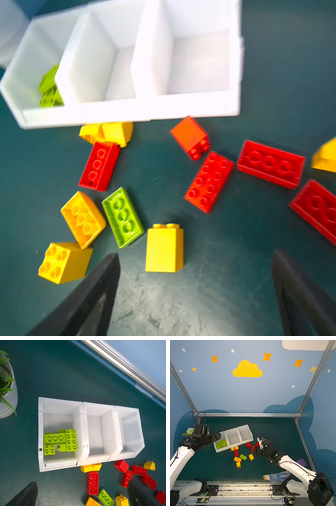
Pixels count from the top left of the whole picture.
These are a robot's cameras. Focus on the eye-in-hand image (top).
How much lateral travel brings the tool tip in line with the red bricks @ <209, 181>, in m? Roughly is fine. 0.03 meters to the right
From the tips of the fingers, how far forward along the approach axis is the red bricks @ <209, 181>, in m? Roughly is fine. 0.13 meters
